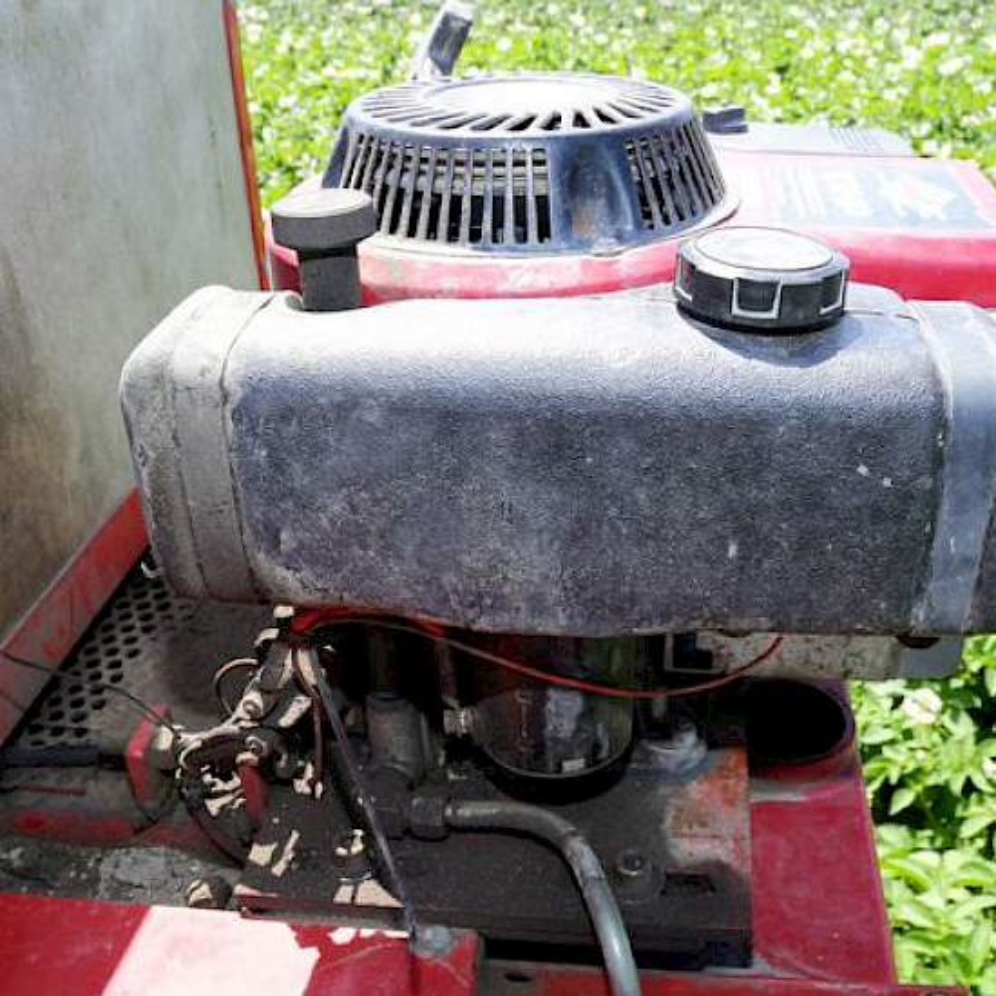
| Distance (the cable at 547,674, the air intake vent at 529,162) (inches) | 9.1 |
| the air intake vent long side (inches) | 7.0 |
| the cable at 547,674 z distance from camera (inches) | 31.3 |
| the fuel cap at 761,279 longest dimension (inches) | 2.5 |
